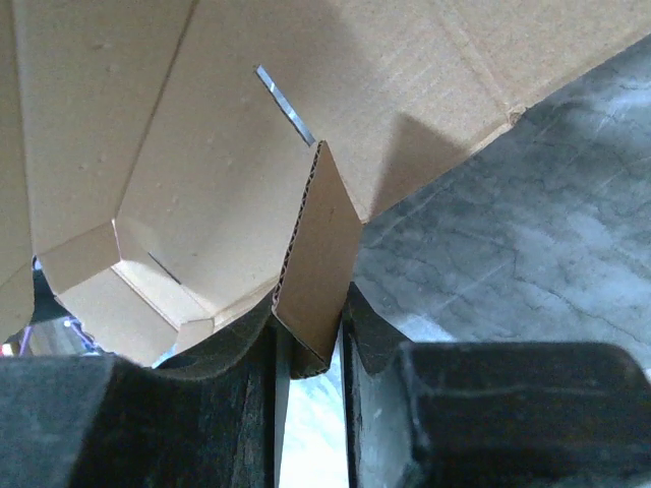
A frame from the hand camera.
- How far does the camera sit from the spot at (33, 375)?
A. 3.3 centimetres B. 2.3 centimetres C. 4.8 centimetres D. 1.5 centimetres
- A.
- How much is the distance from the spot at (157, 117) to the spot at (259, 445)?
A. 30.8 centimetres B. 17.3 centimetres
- B.
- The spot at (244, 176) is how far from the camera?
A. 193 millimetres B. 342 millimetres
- A.
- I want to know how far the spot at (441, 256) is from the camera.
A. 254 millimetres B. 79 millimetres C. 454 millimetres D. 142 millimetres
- D.
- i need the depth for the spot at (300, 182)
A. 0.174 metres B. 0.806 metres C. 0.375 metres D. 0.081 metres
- A.
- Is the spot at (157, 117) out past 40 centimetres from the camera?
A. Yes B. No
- B.
